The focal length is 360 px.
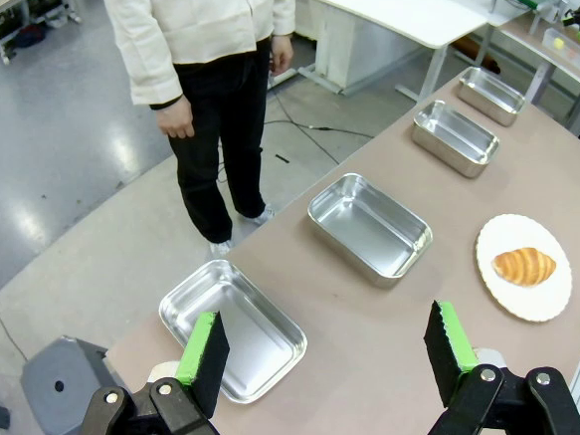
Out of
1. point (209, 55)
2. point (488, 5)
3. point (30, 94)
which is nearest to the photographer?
point (209, 55)

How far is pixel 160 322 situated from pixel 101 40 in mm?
3314

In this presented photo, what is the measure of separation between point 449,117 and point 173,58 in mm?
632

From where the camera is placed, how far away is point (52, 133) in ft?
6.709

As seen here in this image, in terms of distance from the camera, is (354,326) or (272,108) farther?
(272,108)

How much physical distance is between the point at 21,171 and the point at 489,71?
368.2 cm

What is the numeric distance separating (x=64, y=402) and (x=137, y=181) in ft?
4.191

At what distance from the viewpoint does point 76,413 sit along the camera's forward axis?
2.453 ft

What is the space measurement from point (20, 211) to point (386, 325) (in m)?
2.087

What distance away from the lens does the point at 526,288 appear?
1.768 ft

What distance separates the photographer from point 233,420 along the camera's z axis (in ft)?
1.394

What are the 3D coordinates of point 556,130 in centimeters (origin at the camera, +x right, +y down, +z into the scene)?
(76.7, -25.3, 82.0)

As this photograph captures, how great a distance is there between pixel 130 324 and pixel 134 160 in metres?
0.948

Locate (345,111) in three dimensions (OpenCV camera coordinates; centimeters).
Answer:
(34.5, -66.0, 217.4)

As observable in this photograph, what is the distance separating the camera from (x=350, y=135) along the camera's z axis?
205.5cm

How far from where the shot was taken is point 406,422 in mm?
425

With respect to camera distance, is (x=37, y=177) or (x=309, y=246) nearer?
(x=309, y=246)

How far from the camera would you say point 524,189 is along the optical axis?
680 millimetres

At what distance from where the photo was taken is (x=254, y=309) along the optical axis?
0.503 metres

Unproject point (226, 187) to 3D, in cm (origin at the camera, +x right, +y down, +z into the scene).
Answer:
(-32.1, -15.0, 179.5)

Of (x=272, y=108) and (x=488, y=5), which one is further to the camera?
(x=272, y=108)

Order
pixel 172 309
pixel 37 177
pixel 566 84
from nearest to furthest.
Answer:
pixel 172 309
pixel 37 177
pixel 566 84

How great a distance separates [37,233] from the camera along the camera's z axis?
1.612 m
